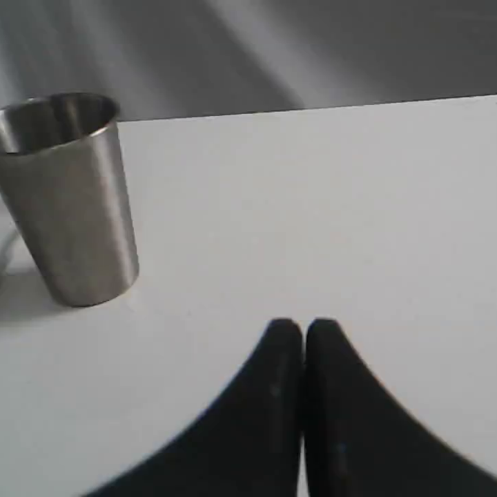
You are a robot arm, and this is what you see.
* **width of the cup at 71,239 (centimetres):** 7.2
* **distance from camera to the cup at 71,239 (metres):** 0.387
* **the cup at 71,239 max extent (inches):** 5.5
